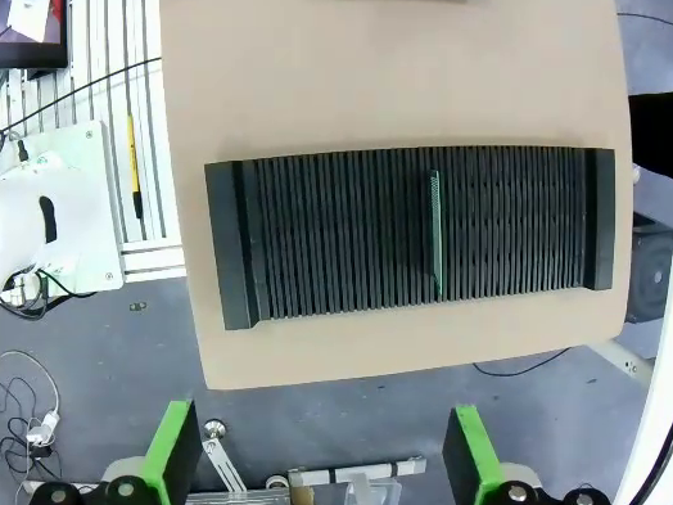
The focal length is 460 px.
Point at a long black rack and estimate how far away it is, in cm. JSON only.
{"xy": [328, 235], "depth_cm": 49.4}
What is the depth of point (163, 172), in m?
0.610
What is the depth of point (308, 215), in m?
0.487
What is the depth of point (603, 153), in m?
0.464
